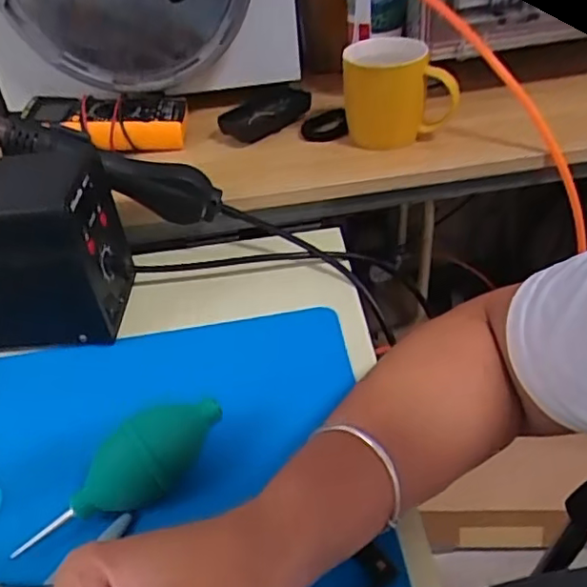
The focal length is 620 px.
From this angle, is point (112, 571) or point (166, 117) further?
point (166, 117)

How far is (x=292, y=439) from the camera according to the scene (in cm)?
42.7

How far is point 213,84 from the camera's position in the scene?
29.00 inches

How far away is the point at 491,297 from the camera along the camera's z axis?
44.0 centimetres

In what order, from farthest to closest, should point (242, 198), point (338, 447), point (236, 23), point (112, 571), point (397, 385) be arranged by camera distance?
point (236, 23) → point (242, 198) → point (397, 385) → point (338, 447) → point (112, 571)

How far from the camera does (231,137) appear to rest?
0.682 metres

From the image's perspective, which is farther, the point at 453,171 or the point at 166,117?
the point at 166,117

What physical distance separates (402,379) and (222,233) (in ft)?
0.991

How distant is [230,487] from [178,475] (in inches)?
1.42

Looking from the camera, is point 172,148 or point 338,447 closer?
point 338,447

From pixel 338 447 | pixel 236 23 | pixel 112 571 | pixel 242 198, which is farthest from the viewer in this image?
pixel 236 23

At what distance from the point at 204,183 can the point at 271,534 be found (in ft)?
1.156

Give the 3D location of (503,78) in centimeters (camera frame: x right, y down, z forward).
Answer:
(24.8, -25.3, 73.0)

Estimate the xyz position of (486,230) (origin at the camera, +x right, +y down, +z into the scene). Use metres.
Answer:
(0.411, -0.135, 1.318)

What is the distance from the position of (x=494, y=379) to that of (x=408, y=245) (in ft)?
2.720

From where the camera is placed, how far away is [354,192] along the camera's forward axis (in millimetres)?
606

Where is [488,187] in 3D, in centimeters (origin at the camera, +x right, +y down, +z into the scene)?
(19.8, -10.8, 62.9)

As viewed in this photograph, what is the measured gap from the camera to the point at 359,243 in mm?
1194

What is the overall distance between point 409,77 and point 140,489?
1.481 ft

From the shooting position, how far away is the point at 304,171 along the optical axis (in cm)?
63.2

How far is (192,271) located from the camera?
56.5 cm

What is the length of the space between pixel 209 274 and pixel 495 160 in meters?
0.302

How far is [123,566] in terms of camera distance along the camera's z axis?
0.247 metres
